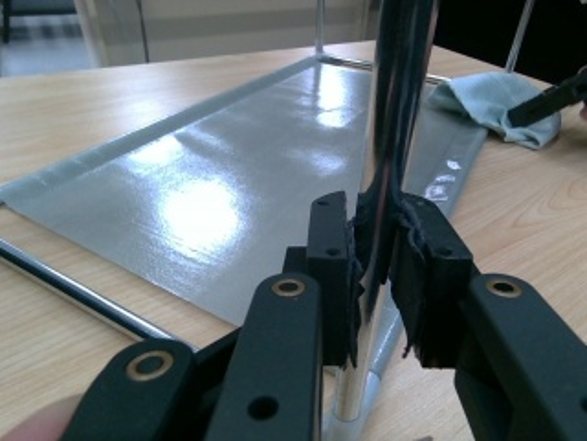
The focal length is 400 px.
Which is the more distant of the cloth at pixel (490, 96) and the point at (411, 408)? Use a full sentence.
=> In this photo, of the cloth at pixel (490, 96) and the point at (411, 408), the more distant one is the cloth at pixel (490, 96).
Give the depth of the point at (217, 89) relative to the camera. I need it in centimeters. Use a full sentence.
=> Looking through the camera, the point at (217, 89) is about 46.6 centimetres away.
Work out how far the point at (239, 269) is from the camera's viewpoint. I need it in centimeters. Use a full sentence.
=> The estimated depth of the point at (239, 269) from the camera is 23.0 centimetres.
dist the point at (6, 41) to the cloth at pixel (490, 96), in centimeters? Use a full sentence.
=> In the real scene, the point at (6, 41) and the cloth at pixel (490, 96) are separated by 361.3 centimetres, point to point.
